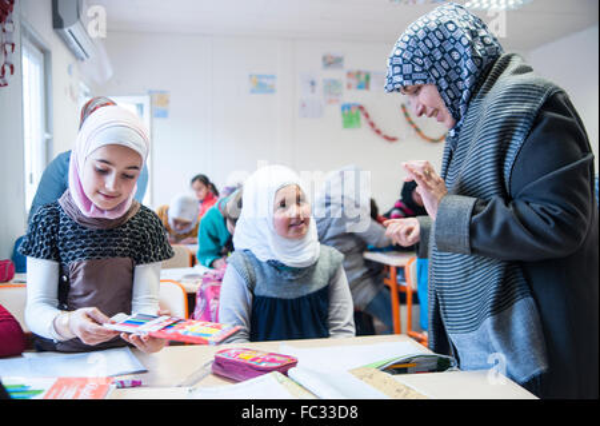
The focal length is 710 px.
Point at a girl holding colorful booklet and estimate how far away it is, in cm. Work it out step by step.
Position in the image: (95, 242)
Opposite edges: (79, 349), (116, 106)
Size in pixels = sqrt((116 - 79)**2 + (349 - 106)**2) = 246 px
Real size ~ 61.5 cm
Distance from the camera = focal length * real size / size in pixels = 710 * 61.5 / 246 = 177.5 cm
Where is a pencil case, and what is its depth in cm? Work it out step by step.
Position in the image: (250, 363)
Opposite edges: (212, 363), (296, 362)
Size in pixels = sqrt((296 - 212)**2 + (363 - 362)**2) = 84 px
Real size ~ 21.3 cm
Distance from the camera = focal length * real size / size in pixels = 710 * 21.3 / 84 = 180.0 cm
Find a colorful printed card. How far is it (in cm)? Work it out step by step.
Position in the image: (174, 329)
Opposite edges: (104, 325), (236, 331)
Size in pixels = sqrt((236 - 104)**2 + (331 - 325)**2) = 132 px
Real size ~ 30.9 cm
Distance from the camera = focal length * real size / size in pixels = 710 * 30.9 / 132 = 166.2 cm
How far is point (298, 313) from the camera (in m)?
2.27
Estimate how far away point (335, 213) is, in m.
2.24
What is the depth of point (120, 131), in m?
1.78
